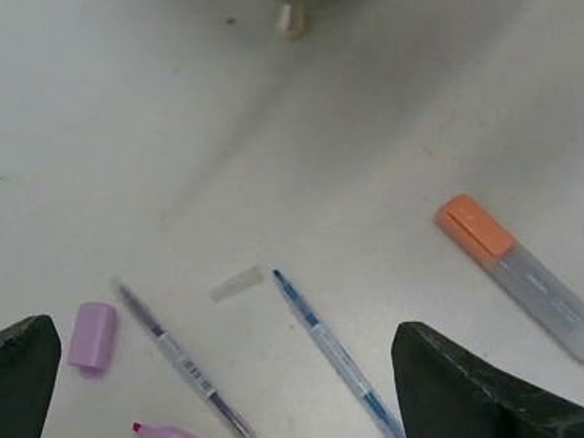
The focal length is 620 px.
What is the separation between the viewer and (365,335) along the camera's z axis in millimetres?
361

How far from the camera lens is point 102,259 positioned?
39.9cm

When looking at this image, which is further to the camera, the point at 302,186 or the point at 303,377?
the point at 302,186

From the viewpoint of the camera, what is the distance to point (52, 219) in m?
0.417

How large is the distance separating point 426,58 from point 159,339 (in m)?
0.259

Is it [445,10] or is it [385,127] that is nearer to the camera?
[385,127]

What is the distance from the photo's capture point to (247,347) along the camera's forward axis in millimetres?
365

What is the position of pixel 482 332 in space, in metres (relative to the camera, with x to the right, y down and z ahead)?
(0.108, 0.065, 0.355)

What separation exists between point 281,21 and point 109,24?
14.2 cm

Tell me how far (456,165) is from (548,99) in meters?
0.075

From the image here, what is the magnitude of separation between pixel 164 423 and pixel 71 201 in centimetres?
16.9

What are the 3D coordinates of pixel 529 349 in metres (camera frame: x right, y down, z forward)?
(0.132, 0.073, 0.348)

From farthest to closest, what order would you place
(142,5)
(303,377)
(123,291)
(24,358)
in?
(142,5) > (123,291) > (303,377) > (24,358)

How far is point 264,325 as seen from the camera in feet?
1.212

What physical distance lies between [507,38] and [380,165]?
0.127 m

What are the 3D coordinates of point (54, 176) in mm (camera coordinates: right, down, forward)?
(-170, -30, 431)

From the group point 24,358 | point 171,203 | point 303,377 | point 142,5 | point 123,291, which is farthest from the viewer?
point 142,5

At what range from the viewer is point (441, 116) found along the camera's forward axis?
0.416 m

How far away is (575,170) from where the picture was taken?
390 mm

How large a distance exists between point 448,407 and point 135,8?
452 millimetres

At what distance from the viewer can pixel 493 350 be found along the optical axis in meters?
0.350

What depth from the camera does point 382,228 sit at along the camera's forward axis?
0.388m

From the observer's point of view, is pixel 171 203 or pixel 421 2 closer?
pixel 171 203
